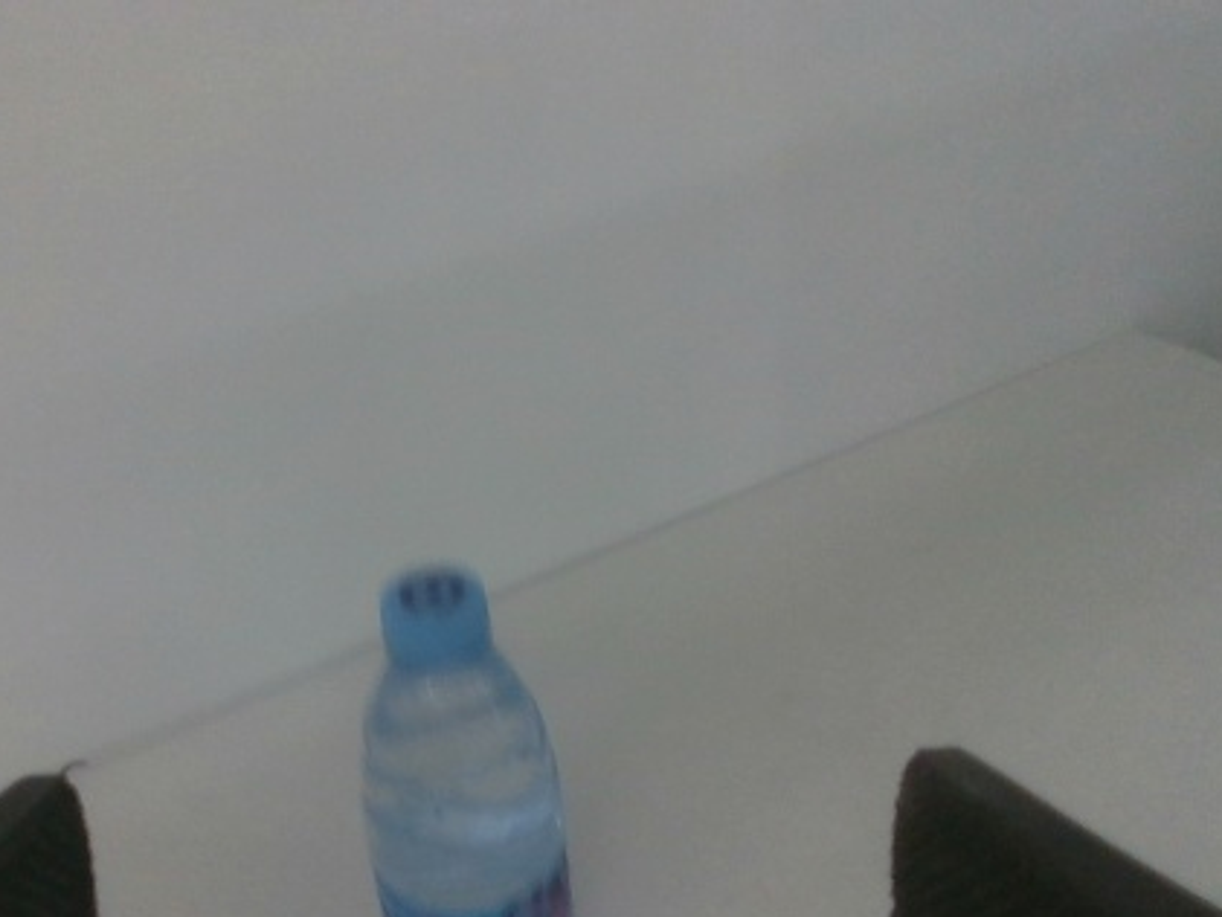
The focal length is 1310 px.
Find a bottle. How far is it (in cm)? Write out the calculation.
Position in the image: (462, 799)
Endpoints: (361, 800), (556, 771)
Size in pixels = √((556 - 361)² + (800 - 771)²) = 197 px
True size ≈ 6.2 cm
Distance from the camera = focal length × true size / size in pixels = 1310 × 6.2 / 197 = 41.2 cm
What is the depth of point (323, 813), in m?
0.533
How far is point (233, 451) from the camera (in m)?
0.533
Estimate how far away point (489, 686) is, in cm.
38.4
